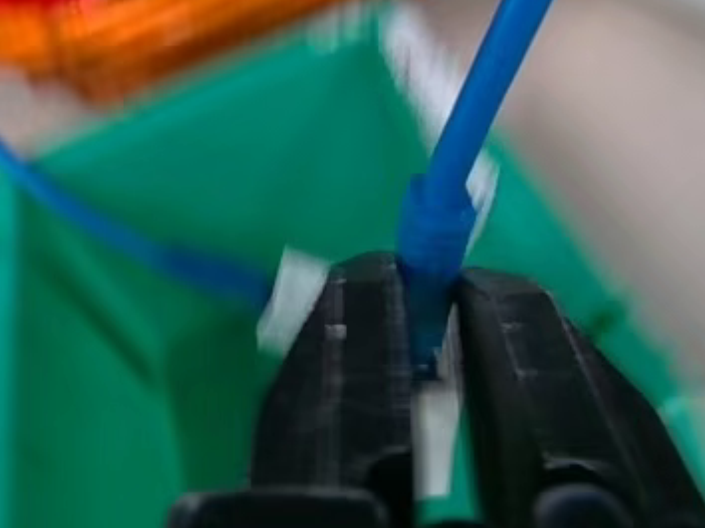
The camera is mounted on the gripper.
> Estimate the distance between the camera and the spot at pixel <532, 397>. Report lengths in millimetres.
70
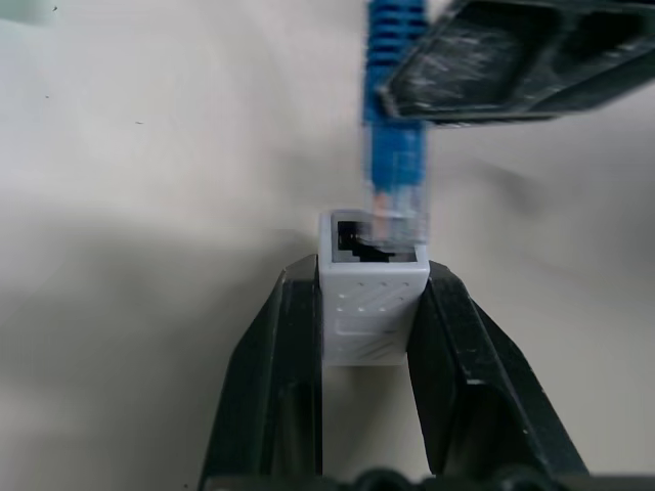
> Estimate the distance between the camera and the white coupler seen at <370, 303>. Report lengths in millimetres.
79
